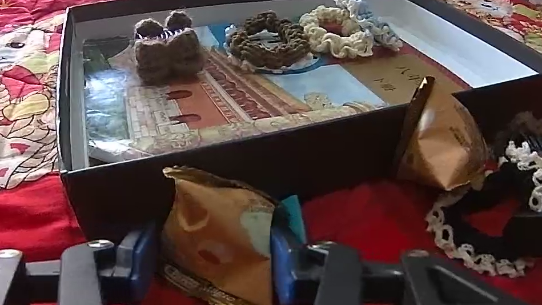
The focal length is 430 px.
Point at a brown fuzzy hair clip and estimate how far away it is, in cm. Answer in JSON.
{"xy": [169, 52], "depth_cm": 26.2}
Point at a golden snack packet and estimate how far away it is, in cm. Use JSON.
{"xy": [216, 259], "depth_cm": 13.6}
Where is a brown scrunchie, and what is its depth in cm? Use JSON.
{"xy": [242, 47], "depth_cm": 28.1}
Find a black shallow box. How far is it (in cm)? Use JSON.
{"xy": [118, 197], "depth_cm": 15.7}
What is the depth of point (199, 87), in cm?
26.9
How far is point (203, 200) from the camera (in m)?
0.14
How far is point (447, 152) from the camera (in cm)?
15.9
